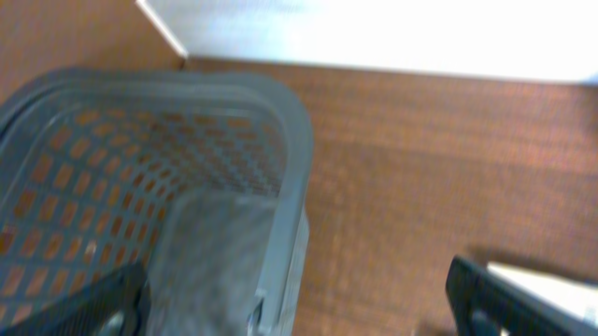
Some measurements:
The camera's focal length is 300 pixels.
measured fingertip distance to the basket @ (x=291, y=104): 0.157 meters
